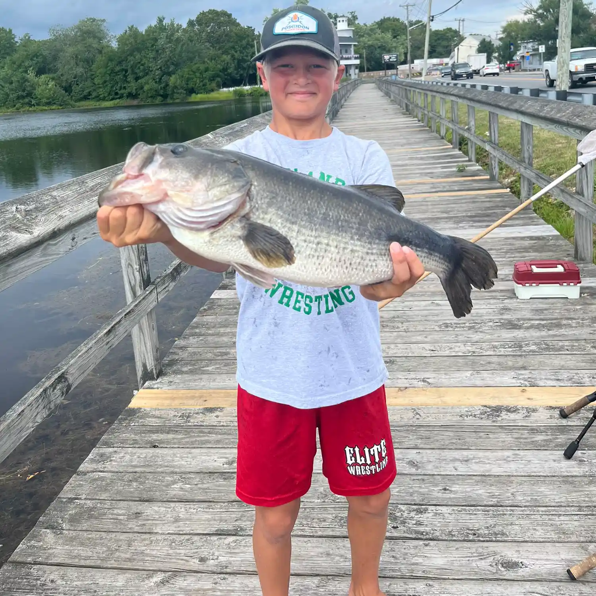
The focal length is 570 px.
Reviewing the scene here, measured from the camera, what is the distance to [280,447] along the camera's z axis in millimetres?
1940

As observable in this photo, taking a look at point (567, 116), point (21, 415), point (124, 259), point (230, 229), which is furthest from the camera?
point (567, 116)

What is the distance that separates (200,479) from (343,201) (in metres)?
1.80

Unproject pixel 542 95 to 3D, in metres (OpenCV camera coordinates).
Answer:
(3.44, -2.84, 7.97)

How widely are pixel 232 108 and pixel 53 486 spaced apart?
183 ft

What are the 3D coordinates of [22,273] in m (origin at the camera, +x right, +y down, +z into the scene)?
(-1.18, -0.10, 2.42)

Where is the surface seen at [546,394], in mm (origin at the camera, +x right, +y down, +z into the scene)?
(1516, 589, 3463)

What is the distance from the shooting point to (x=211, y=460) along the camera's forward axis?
3057mm

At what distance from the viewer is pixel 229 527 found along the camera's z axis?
2.56 m

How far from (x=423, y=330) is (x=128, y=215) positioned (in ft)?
11.1

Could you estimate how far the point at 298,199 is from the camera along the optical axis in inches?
66.9

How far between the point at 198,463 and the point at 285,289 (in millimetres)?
1492

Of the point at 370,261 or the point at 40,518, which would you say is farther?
the point at 40,518

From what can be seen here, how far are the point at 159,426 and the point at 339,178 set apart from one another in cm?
209

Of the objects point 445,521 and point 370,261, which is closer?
point 370,261

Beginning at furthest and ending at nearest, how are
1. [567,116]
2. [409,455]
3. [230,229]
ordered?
[567,116]
[409,455]
[230,229]

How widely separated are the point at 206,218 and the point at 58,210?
4.65ft

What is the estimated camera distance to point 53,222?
2627mm

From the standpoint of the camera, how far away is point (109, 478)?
2.96 meters

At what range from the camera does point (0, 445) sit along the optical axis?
232 cm

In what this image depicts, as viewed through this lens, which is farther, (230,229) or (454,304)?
(454,304)

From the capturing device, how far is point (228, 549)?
2.44m

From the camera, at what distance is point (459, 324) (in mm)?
4652
